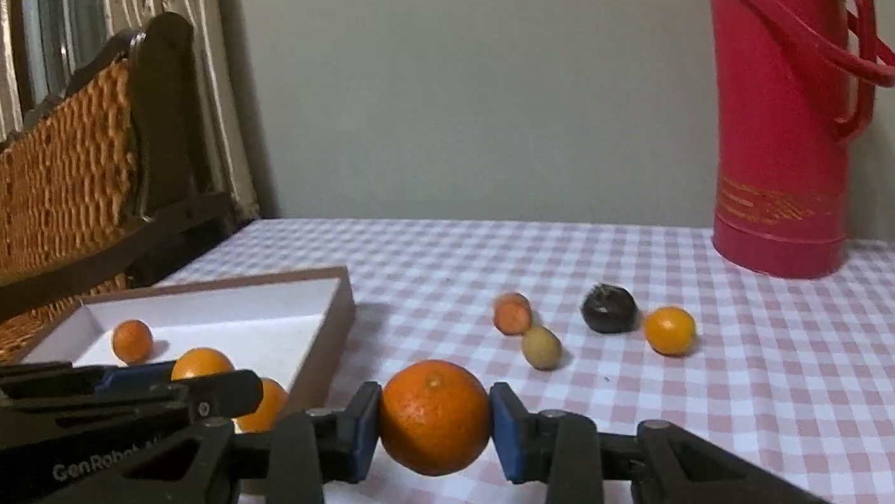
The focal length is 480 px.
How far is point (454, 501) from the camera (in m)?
0.217
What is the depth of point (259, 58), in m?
0.693
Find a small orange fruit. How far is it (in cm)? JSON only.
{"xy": [198, 361], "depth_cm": 18.3}
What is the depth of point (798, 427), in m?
0.202
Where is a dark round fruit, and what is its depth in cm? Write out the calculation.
Pixel: (608, 309)
Edges: (605, 333), (614, 285)
Size in pixels = sqrt((614 - 605)^2 + (333 - 285)^2) = 49 px
Physical size: about 3.5 cm
Depth = focal length * physical size / size in pixels = 480 * 3.5 / 49 = 34.3 cm
